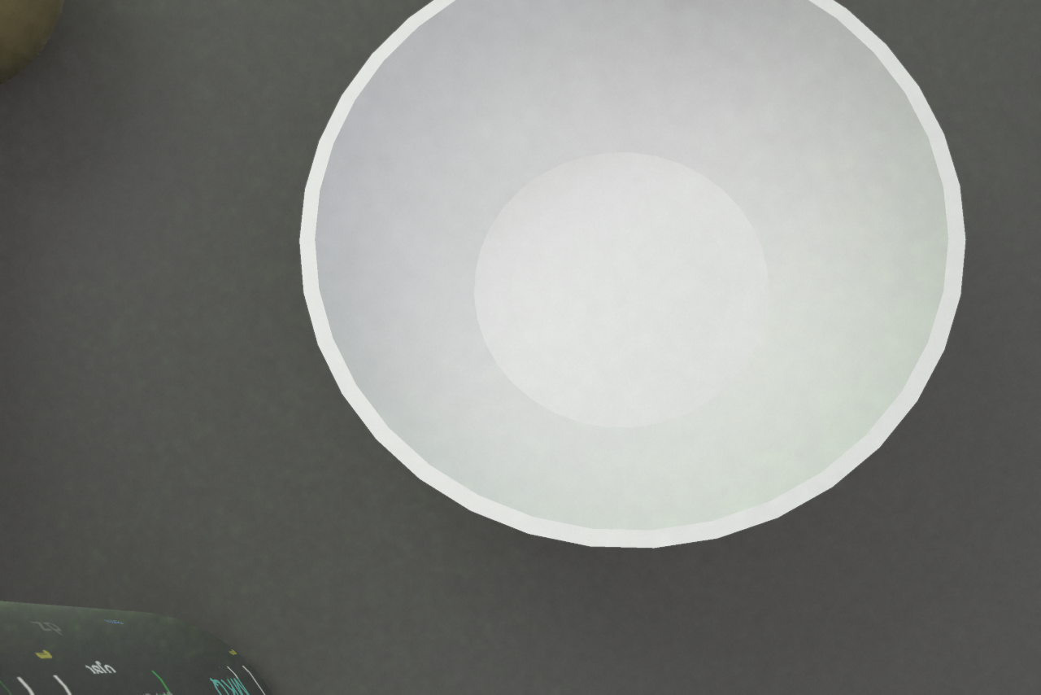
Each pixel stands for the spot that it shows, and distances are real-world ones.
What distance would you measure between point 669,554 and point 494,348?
0.193 ft

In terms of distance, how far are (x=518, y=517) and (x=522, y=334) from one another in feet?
0.20

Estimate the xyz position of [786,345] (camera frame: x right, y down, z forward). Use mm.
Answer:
(57, 0, 210)

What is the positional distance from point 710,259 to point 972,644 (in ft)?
0.32

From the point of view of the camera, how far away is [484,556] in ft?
0.69

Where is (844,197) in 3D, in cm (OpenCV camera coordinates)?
(6.9, -3.2, 20.8)

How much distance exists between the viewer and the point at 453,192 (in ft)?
0.73

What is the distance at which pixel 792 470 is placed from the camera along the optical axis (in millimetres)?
180

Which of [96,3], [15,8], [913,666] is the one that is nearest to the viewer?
[913,666]

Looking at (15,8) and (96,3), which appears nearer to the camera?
(15,8)

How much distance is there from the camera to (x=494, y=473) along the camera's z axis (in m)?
0.19

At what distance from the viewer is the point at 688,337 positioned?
21.8cm

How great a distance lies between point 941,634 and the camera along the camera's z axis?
0.20m

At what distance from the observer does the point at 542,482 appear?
0.633ft

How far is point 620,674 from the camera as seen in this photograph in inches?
7.96

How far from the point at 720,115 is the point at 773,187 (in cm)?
2.0

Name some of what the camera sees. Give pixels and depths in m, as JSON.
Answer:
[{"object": "bowl", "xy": [632, 258], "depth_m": 0.224}]
